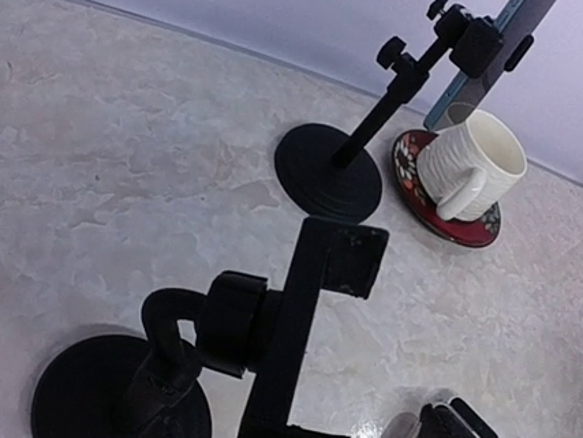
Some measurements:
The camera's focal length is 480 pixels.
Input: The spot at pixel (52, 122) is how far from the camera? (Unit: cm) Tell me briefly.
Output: I'd estimate 35.8 centimeters.
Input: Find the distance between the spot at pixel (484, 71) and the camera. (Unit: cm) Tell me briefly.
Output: Estimated at 28.0 centimeters.
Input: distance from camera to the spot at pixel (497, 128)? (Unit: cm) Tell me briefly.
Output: The spot at pixel (497, 128) sits about 50.2 centimeters away.
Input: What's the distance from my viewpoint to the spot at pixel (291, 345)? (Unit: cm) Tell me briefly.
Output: That's 10.6 centimeters.
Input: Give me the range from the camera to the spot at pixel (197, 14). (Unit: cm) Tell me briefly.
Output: Around 50.5 centimeters.
